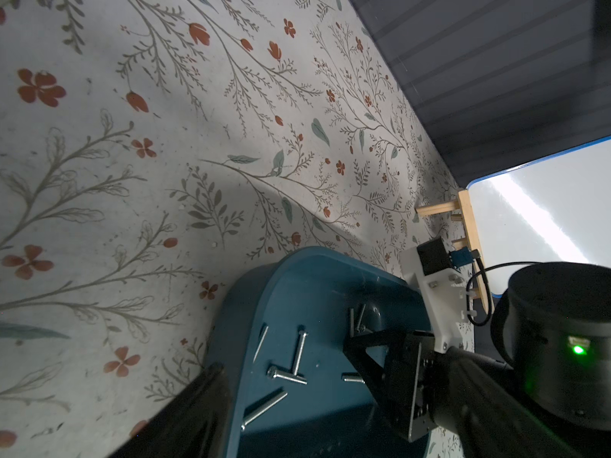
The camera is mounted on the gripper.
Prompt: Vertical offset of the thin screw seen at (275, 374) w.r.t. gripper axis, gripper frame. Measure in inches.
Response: Roughly 3.7 in down.

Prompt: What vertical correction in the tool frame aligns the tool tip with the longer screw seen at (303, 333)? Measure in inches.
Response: Go 3.5 in down.

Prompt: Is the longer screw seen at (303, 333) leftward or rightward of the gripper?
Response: Should be left.

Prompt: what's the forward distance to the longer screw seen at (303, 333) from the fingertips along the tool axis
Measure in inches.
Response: Close to 3.9 in.

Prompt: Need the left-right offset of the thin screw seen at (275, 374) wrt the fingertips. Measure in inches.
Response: Looks like 1.8 in left.

